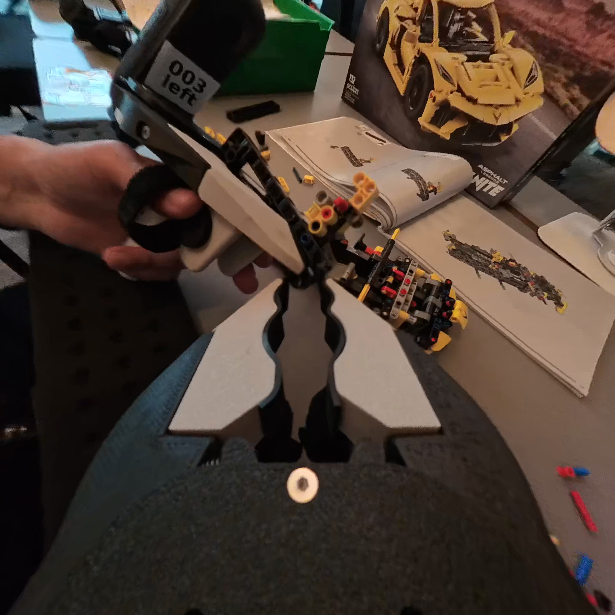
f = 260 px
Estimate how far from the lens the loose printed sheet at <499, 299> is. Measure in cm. approx. 30.1cm
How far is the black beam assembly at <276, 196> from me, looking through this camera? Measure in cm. approx. 14.3cm
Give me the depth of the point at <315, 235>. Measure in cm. approx. 13.2cm
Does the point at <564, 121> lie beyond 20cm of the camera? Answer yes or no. yes
